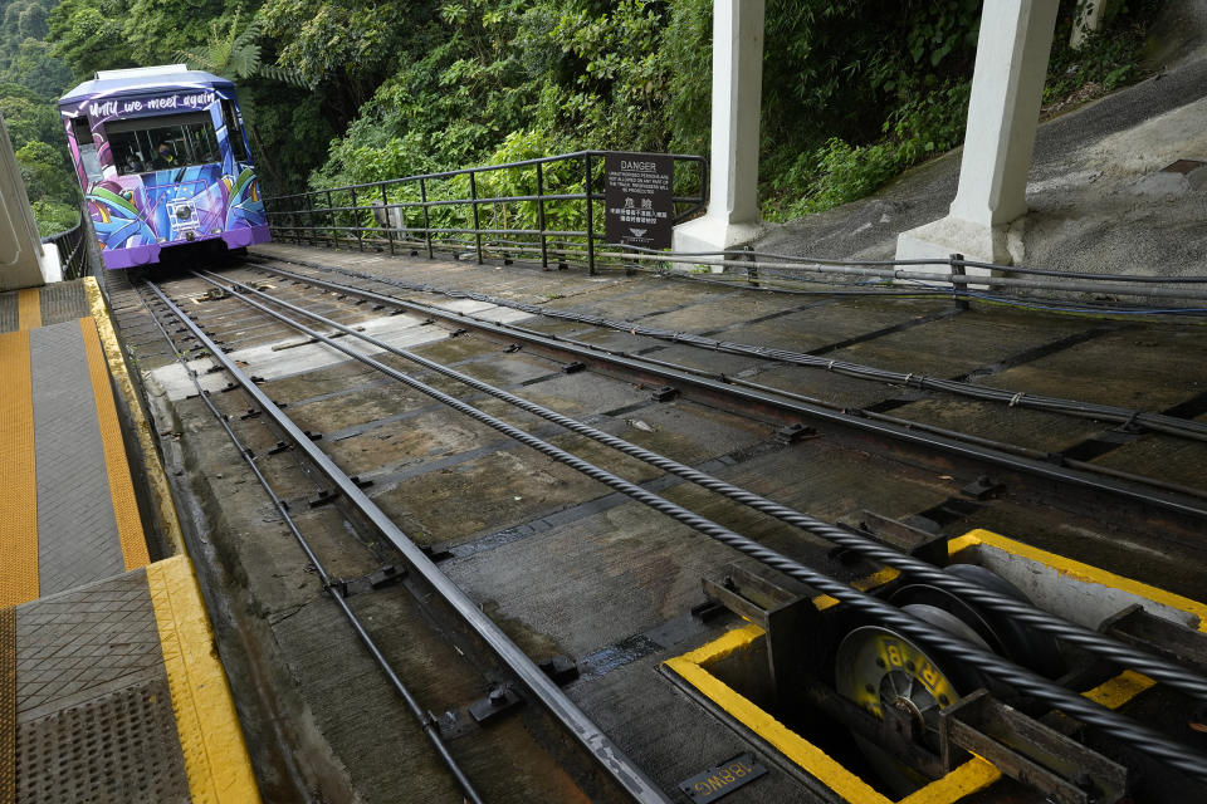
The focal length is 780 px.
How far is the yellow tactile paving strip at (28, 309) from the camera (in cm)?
598.6
